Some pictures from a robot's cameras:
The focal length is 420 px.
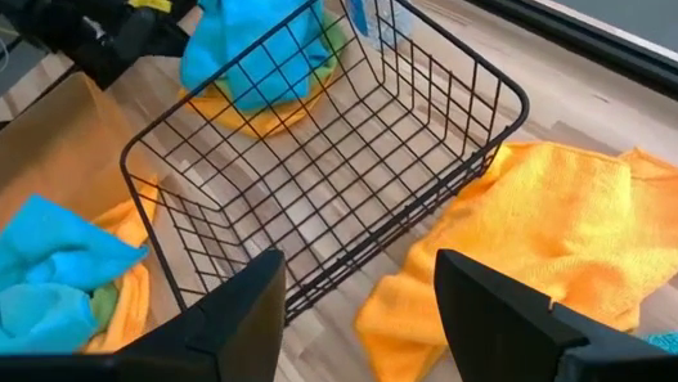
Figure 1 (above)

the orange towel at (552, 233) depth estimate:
0.349 m
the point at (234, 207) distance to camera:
0.470 m
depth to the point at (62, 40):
0.544 m
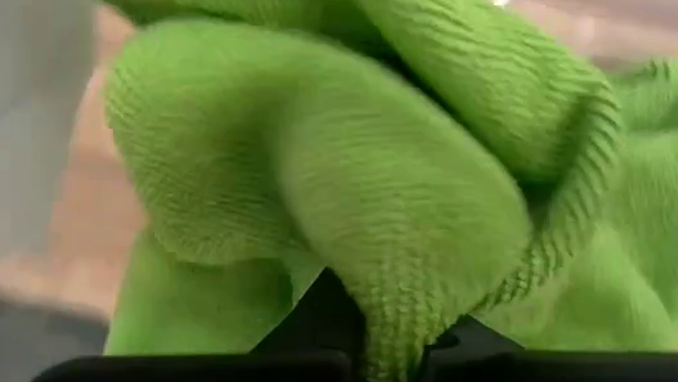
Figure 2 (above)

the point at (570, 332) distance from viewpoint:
0.110 m
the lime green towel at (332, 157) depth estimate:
0.080 m
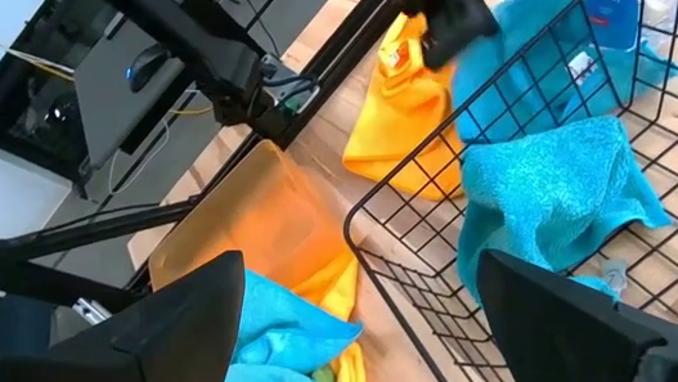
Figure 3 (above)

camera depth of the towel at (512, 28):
0.384 m
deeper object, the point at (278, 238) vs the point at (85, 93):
The point at (85, 93)
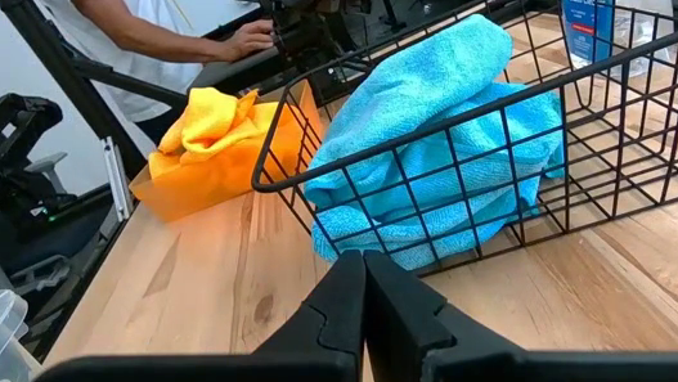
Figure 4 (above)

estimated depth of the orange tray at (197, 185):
0.549 m
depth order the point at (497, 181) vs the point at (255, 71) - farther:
The point at (255, 71)
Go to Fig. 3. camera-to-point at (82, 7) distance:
2.861 m
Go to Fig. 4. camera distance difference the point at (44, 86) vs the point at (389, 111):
2.408 m
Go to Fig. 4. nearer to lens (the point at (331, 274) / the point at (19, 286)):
The point at (331, 274)
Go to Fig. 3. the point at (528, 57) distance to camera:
0.345 m
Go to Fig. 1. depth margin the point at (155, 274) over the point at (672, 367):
0.423 m
